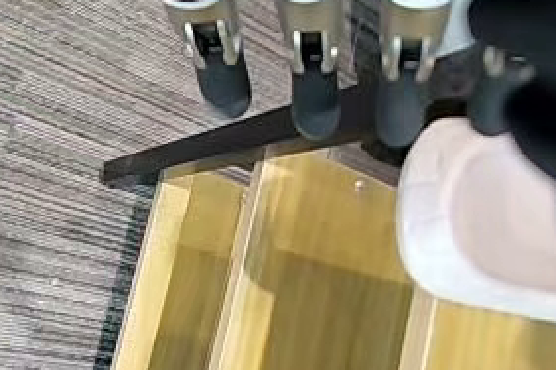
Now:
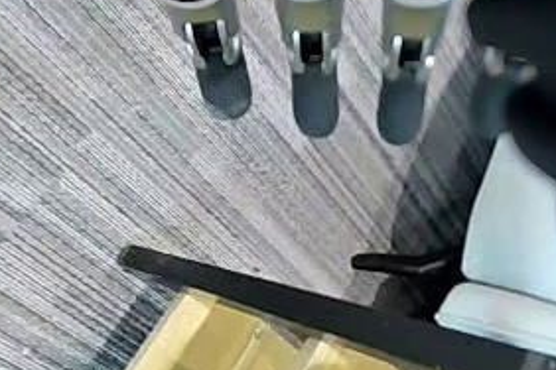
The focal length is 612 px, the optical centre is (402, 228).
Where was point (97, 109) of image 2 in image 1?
[17, 48]
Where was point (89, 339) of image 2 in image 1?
[106, 256]
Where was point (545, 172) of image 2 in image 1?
on the gripper
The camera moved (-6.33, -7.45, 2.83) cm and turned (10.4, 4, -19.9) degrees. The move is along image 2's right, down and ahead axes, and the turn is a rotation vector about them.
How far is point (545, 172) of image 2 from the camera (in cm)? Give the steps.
Match in image 1: it moves with the camera, so can't triangulate
Depth by eye: about 6.3 cm
